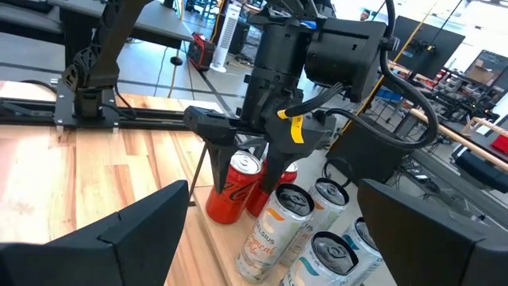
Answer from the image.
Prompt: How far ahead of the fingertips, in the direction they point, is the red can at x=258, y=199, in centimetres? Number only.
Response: 30.3

